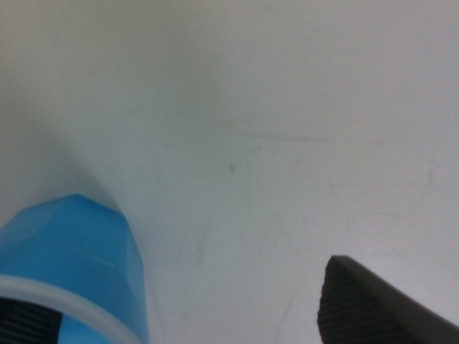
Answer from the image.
How far forward is the cup at x=69, y=253, measured from the fingertips along where the gripper points (inches)? Format: JSON
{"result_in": 0.4}
Compute the x-y correction (tool frame, no approach) needed to point the gripper at the cup at x=69, y=253. Measure in inches. Format: JSON Use signs: + is right and up.
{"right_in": -1.4, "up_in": 0.2}
